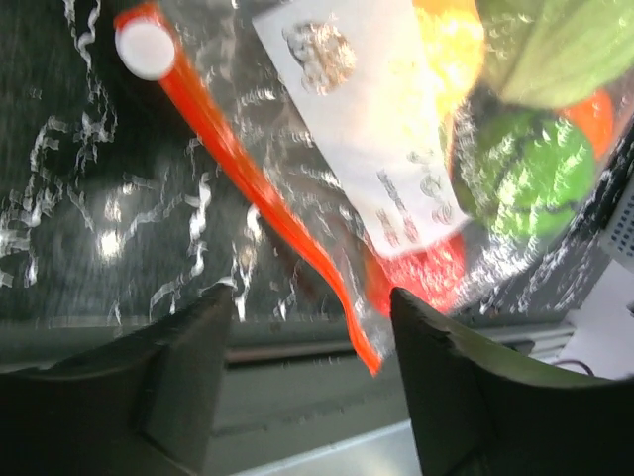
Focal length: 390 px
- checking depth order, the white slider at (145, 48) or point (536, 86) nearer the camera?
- The white slider at (145, 48)
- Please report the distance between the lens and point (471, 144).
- ~19.3 cm
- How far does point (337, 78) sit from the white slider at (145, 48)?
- ~6.4 cm
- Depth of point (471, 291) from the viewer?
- ~25.5 cm
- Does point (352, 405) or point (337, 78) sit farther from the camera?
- Point (352, 405)
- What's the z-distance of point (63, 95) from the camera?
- ~15.0 cm
